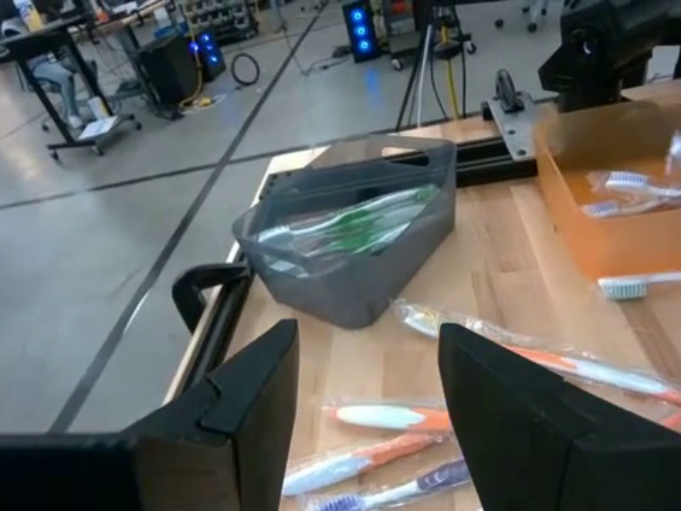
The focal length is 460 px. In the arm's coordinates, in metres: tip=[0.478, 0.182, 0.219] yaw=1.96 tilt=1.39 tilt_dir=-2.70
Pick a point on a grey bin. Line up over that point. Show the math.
Grey bin: at (341, 286)
Going straight down, the gripper lands: below the picture
Offset right in the picture ≈ -0.038 m
Offset up in the picture ≈ 0.221 m
Picture right, in the arm's axes = (cos(yaw), sin(yaw)) = (cos(1.96), sin(1.96)) = (-0.379, 0.925)
Picture up, in the arm's axes = (-sin(yaw), cos(yaw)) = (-0.925, -0.379)
Move = offset right * picture right + offset up * picture up = -0.038 * (-0.379, 0.925) + 0.221 * (-0.925, -0.379) = (-0.190, -0.119) m
Target = tip + move = (0.478, 0.182) + (-0.190, -0.119) = (0.288, 0.063) m
Length of the move = sqrt((-0.190)^2 + (-0.119)^2) = 0.224 m
Lined up already (within 0.02 m)? 0.224 >= 0.02, so no
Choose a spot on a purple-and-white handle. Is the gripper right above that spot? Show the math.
Purple-and-white handle: at (447, 476)
Going straight down, the gripper lands: below the picture
Offset right in the picture ≈ 0.007 m
Offset up in the picture ≈ 0.080 m
Picture right, in the arm's axes = (cos(yaw), sin(yaw)) = (cos(1.96), sin(1.96)) = (-0.379, 0.925)
Picture up, in the arm's axes = (-sin(yaw), cos(yaw)) = (-0.925, -0.379)
Move = offset right * picture right + offset up * picture up = 0.007 * (-0.379, 0.925) + 0.080 * (-0.925, -0.379) = (-0.077, -0.024) m
Target = tip + move = (0.478, 0.182) + (-0.077, -0.024) = (0.401, 0.158) m
Length of the move = sqrt((-0.077)^2 + (-0.024)^2) = 0.081 m
Lined up (within 0.02 m)? 0.081 >= 0.02, so no
